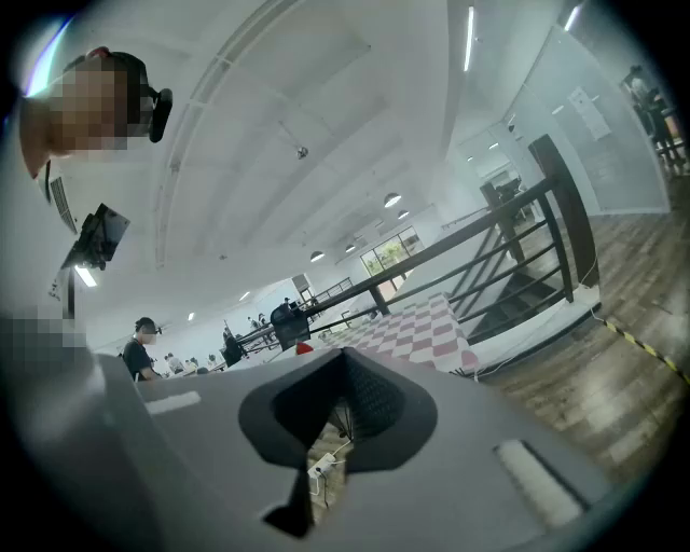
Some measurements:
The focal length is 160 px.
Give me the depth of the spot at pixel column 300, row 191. ~13.2 ft
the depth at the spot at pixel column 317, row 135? ~9.0 ft
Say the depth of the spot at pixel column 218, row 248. ~13.7 ft
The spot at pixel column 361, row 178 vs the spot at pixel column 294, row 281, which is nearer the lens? the spot at pixel column 361, row 178
